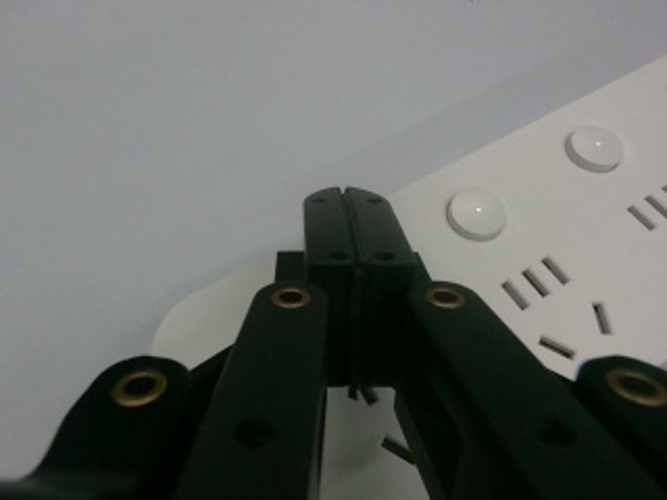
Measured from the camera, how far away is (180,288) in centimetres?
14.3

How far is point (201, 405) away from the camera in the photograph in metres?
0.064

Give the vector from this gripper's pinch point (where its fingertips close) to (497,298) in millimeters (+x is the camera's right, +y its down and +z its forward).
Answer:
(40, 16, 3)

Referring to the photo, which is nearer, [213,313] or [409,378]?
[409,378]

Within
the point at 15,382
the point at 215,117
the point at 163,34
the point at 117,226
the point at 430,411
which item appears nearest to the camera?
the point at 430,411

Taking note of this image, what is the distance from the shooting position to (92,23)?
0.684 feet

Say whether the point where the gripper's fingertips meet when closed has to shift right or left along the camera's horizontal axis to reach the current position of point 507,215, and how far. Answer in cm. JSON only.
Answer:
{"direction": "right", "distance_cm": 4.7}

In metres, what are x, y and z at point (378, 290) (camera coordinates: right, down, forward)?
(0.008, 0.007, 0.082)

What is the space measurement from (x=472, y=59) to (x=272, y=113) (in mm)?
90

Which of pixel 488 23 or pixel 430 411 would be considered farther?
pixel 488 23

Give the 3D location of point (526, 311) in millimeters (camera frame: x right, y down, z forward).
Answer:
(46, 15, 109)

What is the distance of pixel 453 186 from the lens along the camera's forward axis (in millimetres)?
126

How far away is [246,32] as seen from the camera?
0.205 m

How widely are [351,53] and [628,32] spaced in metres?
0.123

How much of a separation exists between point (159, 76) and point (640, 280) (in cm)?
18.8

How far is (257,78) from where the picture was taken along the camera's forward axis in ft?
0.624

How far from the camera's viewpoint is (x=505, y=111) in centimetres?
18.2

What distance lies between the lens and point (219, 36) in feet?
0.668

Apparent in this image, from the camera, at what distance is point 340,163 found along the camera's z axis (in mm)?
168

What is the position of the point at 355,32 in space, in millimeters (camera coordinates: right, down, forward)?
(10, -99, 205)

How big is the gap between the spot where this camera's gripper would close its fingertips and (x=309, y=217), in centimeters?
1.0

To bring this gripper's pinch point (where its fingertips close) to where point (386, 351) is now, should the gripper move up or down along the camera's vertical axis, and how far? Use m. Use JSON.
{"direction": "down", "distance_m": 0.024}

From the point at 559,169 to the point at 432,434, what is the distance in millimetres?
91

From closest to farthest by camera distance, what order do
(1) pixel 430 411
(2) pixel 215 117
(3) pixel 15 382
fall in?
(1) pixel 430 411 < (3) pixel 15 382 < (2) pixel 215 117

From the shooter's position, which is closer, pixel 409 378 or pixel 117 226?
pixel 409 378

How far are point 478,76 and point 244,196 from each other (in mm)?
111

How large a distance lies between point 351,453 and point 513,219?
7.3 centimetres
